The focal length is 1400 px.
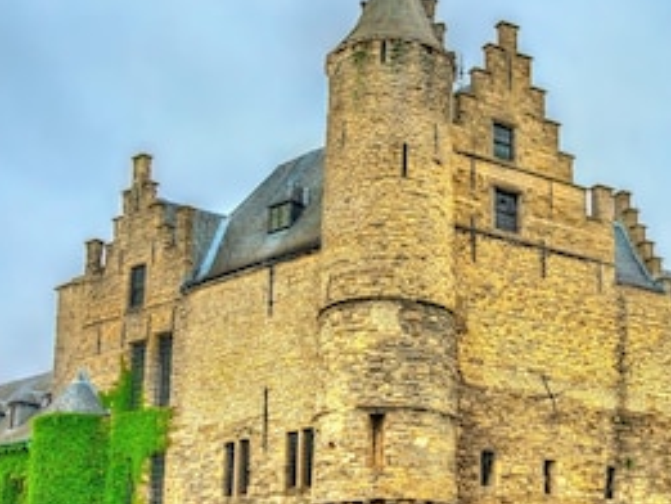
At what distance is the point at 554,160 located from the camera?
128 feet

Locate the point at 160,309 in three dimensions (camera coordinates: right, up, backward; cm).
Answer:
(-519, -173, -4247)

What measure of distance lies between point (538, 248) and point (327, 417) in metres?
8.34

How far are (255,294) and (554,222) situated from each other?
842 cm

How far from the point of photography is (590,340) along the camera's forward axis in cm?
3788

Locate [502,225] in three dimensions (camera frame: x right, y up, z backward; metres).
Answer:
(4.51, 0.73, -37.62)

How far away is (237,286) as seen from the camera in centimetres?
3903

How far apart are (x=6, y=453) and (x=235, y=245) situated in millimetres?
11879

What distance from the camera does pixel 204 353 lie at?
39.8m

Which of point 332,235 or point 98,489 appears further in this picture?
point 98,489

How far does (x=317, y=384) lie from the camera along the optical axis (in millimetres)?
34726

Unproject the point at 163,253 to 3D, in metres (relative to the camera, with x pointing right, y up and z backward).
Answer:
(-5.16, -0.04, -42.90)

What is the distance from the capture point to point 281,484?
35.9 meters

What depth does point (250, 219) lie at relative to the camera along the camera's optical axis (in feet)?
138

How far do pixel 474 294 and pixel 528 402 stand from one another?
3.16m

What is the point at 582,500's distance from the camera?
3649cm

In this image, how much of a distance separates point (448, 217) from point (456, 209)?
68.7 inches

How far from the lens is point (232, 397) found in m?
38.3

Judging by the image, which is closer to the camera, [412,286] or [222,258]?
[412,286]

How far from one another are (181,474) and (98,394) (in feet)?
18.0

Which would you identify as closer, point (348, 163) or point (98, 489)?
point (348, 163)
